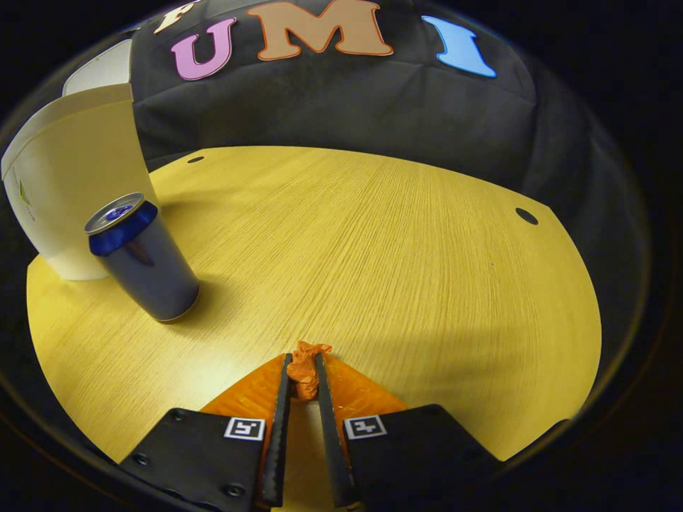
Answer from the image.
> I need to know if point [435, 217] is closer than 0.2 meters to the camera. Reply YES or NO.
NO
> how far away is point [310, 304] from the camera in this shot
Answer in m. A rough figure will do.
0.17 meters
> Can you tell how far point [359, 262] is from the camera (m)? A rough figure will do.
0.22 meters
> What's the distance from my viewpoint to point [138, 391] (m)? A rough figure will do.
0.09 meters
